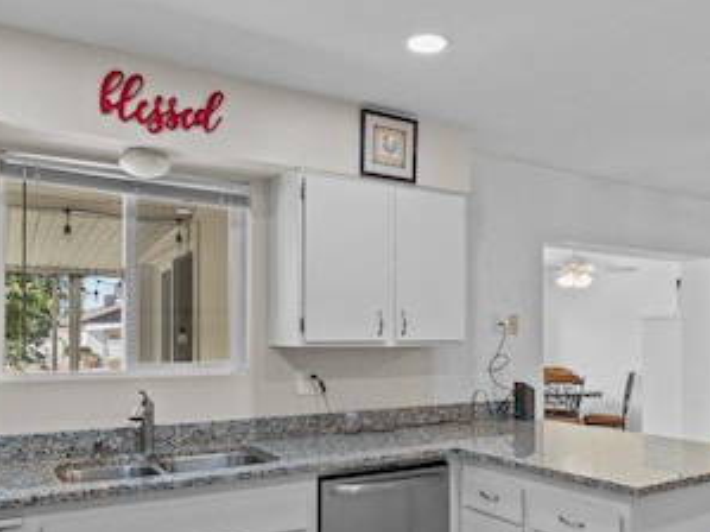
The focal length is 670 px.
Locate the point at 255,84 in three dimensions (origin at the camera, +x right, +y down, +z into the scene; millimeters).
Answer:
(-418, -763, 3047)

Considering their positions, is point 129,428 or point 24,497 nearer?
point 24,497

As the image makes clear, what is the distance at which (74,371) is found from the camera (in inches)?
113

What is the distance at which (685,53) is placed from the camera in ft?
8.73

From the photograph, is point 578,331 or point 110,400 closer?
point 110,400

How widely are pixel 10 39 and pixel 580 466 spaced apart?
256 centimetres

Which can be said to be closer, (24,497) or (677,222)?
(24,497)

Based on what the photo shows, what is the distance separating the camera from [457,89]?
122 inches

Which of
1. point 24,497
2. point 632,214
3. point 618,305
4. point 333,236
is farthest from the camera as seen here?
point 618,305

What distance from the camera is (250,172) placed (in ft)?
10.4

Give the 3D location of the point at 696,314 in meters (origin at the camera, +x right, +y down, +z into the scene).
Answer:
(2.70, 0.39, 5.08)

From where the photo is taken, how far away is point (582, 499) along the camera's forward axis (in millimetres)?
2224

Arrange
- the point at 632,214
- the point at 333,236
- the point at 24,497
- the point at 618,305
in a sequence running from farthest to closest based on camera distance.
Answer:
the point at 618,305 > the point at 632,214 > the point at 333,236 > the point at 24,497

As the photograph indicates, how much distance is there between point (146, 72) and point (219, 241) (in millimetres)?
808

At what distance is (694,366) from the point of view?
5.07 metres

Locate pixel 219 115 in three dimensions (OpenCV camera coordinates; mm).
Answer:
(-553, -610, 2945)

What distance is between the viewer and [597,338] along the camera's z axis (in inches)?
362

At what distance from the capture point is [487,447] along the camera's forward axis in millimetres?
2805

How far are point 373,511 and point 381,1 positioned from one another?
6.17 ft

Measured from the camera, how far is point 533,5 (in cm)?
236

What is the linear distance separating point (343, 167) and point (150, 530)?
177cm

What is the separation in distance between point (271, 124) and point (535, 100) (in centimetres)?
122

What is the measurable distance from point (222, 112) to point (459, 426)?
197cm
